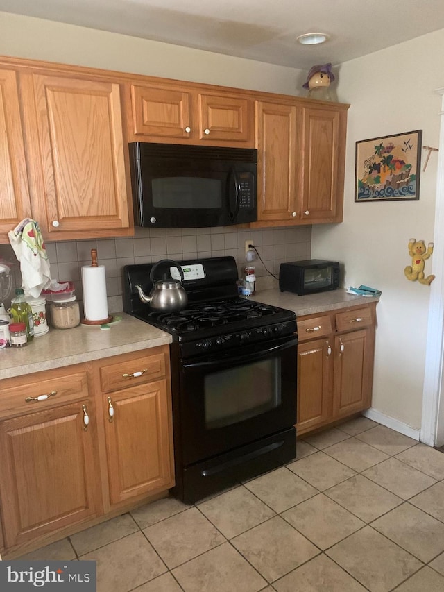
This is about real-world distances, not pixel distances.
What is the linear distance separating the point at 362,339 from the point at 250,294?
803 mm

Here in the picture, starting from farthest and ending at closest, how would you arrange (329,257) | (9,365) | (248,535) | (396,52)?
(329,257) > (396,52) > (248,535) > (9,365)

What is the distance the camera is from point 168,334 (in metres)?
2.16

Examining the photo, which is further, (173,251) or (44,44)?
(173,251)

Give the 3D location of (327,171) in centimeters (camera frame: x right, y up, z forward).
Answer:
(71, 84, 302)

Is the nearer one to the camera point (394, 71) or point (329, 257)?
point (394, 71)

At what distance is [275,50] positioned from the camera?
109 inches

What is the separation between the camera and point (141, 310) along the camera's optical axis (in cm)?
259

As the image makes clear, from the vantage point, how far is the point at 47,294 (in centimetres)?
226

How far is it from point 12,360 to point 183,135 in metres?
1.41

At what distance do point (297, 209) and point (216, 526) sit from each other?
1916 millimetres

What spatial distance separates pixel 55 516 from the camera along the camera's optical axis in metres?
1.98

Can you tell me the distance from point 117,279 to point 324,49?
189cm

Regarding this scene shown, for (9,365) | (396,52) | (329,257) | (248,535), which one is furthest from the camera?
(329,257)

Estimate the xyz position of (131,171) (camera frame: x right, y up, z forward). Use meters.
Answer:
(-0.46, 0.63, 2.28)

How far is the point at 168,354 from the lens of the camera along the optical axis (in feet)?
7.17

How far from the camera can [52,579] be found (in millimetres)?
1282

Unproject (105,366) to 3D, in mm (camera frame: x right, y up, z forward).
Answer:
(-523, -314, 2004)

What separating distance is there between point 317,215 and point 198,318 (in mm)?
1212

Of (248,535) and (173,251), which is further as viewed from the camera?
(173,251)

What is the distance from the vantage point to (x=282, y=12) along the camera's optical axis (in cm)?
221

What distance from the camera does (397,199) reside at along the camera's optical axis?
9.20 ft

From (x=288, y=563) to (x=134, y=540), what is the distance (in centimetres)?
70
